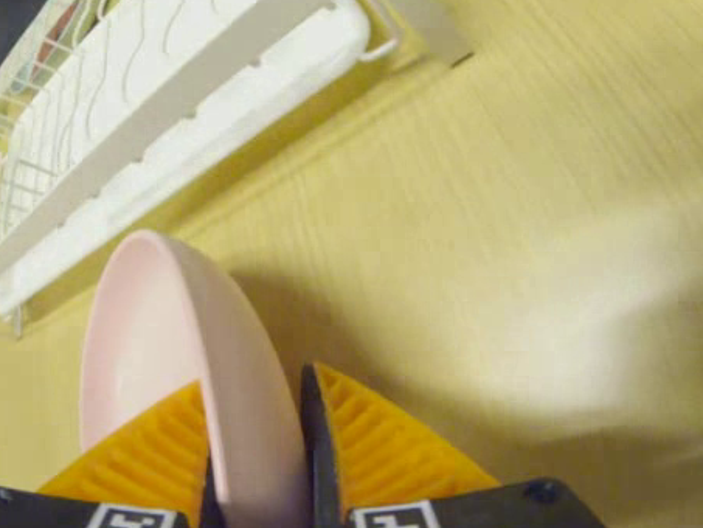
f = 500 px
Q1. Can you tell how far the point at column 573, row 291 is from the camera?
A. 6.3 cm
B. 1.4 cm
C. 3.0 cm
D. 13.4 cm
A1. D.

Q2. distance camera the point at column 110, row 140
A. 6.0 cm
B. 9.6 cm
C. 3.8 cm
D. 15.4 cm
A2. D.

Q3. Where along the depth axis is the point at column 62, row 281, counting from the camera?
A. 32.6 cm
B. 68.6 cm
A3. A.

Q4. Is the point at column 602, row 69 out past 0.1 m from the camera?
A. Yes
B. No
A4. A.

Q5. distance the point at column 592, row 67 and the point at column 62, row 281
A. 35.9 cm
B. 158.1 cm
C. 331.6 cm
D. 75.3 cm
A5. A.

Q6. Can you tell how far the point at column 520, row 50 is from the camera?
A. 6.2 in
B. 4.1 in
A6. A.

